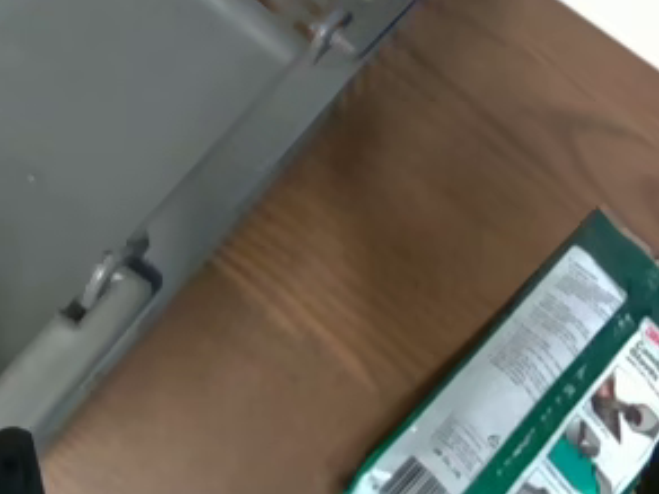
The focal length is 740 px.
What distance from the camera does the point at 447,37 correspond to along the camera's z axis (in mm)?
560

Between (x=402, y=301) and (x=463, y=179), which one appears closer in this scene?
(x=402, y=301)

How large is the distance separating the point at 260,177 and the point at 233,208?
0.041ft

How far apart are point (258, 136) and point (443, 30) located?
0.387 meters

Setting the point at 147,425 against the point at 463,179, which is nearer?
the point at 147,425

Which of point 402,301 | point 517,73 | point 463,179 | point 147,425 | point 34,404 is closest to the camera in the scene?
point 34,404

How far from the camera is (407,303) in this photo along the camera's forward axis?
0.493m

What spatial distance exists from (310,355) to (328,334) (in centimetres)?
1.8

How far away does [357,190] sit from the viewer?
0.510 m

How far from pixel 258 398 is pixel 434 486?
118 mm

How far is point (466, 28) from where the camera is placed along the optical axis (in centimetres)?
56.5

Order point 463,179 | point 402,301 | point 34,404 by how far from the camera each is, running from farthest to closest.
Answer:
point 463,179 → point 402,301 → point 34,404

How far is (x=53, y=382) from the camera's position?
18.5 cm

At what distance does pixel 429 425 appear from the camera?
443 millimetres

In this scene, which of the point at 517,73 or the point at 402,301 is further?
the point at 517,73

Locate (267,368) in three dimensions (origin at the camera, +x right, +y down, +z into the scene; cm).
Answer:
(-3.9, 7.6, 46.6)

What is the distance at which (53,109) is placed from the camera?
0.481 meters

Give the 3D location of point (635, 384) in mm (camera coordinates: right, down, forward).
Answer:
(204, 91, 486)

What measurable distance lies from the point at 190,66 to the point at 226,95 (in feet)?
0.107

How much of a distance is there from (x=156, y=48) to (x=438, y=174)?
0.709 feet

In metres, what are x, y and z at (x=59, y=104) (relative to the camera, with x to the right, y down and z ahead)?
(-0.177, -0.094, 0.482)

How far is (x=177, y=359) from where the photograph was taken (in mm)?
458

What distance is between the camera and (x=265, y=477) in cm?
44.7
